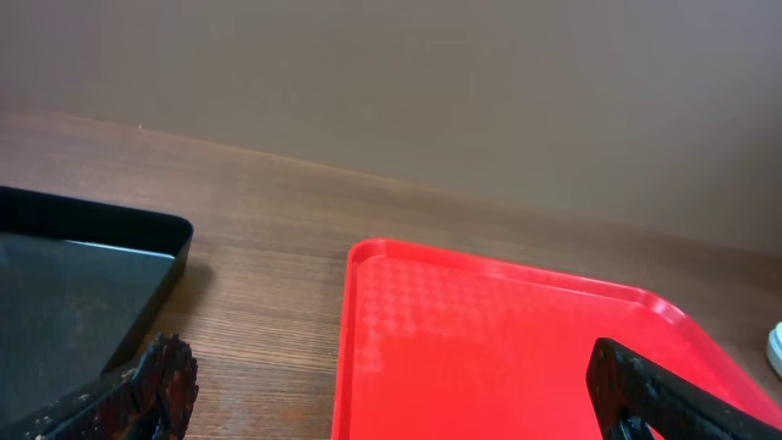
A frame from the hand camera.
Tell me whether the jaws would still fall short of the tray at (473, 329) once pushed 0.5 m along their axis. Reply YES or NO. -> NO.
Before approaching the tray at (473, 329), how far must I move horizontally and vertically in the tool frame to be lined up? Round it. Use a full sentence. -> To line the gripper up with the tray at (473, 329) in its own frame, it should move 0.08 m right and 0.18 m down.
